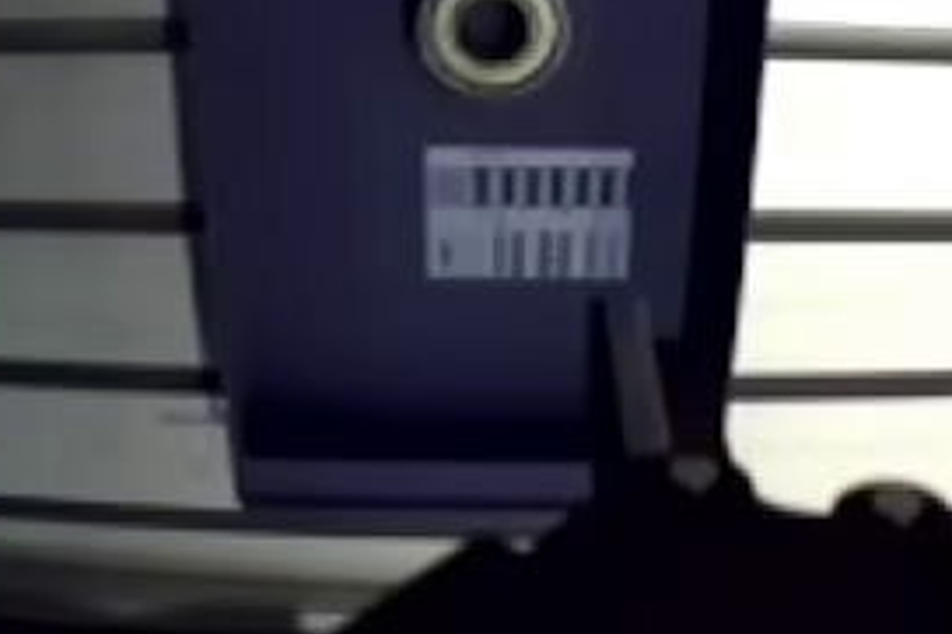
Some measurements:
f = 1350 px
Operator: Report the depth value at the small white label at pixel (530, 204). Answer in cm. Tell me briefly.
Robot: The range from the camera to the small white label at pixel (530, 204) is 33.0 cm.
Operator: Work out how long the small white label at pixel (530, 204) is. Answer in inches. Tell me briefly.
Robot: The estimated length of the small white label at pixel (530, 204) is 1.9 in.
